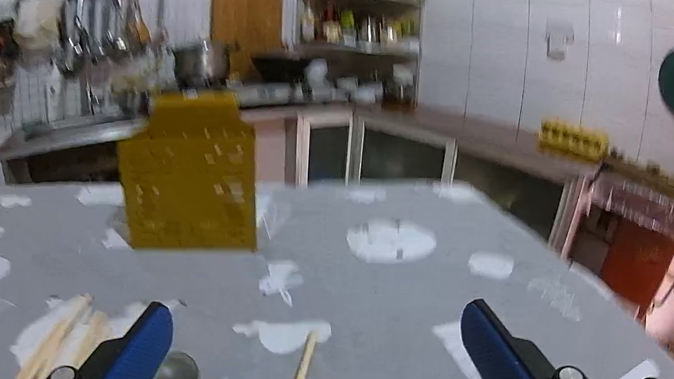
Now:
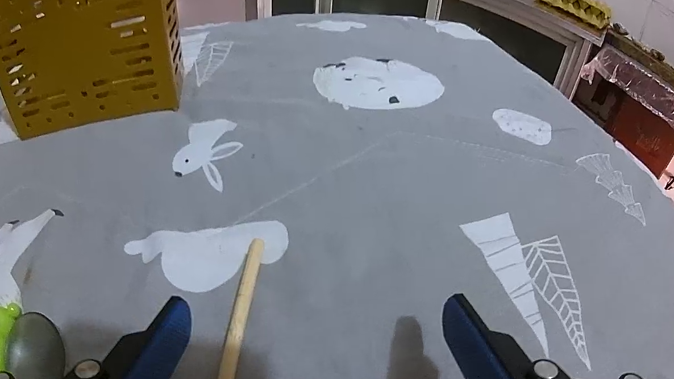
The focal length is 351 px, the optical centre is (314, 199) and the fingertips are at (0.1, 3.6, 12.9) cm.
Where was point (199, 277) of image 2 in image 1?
[280, 345]
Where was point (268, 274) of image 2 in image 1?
[319, 346]
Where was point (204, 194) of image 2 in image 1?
[280, 303]
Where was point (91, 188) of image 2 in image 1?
[203, 292]
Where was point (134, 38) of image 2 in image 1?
[233, 198]
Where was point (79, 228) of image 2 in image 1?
[199, 314]
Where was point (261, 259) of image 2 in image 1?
[316, 340]
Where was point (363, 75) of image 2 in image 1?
[380, 238]
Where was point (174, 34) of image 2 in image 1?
[255, 197]
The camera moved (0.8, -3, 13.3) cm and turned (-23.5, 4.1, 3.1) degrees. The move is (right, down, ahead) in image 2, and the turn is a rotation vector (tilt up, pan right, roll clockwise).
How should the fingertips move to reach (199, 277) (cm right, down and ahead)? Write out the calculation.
Same point in image 1: (280, 345)
Lens distortion: too large to triangulate
Depth by eye ≈ 14.5 cm
Right of the camera ≈ -5.1 cm
Down from the camera ≈ 3.4 cm
From the fingertips = (right, down, depth) - fingertips = (-5.1, 3.4, 14.5) - (0.1, 3.6, 12.9) = (-5.2, -0.2, 1.6) cm
Between the fingers? no
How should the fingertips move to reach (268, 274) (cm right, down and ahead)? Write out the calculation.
Same point in image 1: (319, 346)
Lens distortion: too large to triangulate
Depth by eye ≈ 14.8 cm
Right of the camera = (x - centre x) × depth / focal length = (268 - 314) × 14.8 / 351 = -1.9 cm
Down from the camera = (y - centre y) × depth / focal length = (274 - 199) × 14.8 / 351 = 3.2 cm
From the fingertips = (right, down, depth) - fingertips = (-1.9, 3.2, 14.8) - (0.1, 3.6, 12.9) = (-2.0, -0.4, 1.9) cm
Between the fingers? no
